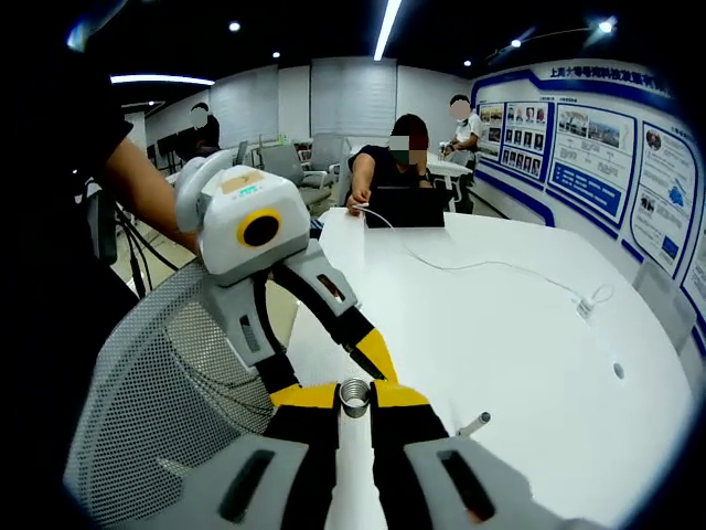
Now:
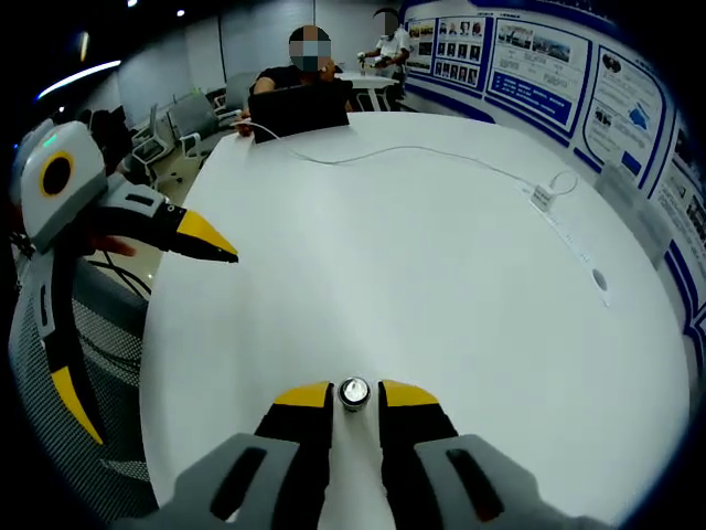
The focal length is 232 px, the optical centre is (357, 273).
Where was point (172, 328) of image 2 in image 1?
[318, 374]
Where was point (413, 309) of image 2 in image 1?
[494, 386]
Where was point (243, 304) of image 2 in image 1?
hidden
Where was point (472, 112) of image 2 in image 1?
[534, 204]
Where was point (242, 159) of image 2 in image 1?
[360, 241]
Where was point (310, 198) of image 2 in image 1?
[427, 297]
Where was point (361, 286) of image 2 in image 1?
[465, 368]
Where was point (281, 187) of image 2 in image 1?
[403, 281]
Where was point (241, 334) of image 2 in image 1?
hidden
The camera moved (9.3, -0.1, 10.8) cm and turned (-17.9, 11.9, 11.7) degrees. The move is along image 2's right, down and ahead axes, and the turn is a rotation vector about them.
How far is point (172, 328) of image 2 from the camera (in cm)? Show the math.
Same point in image 1: (318, 374)
Lens distortion: too large to triangulate
Depth ≈ 16.7 cm
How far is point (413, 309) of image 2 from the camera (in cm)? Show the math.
Same point in image 1: (494, 386)
Lens distortion: too large to triangulate
Depth ≈ 18.7 cm
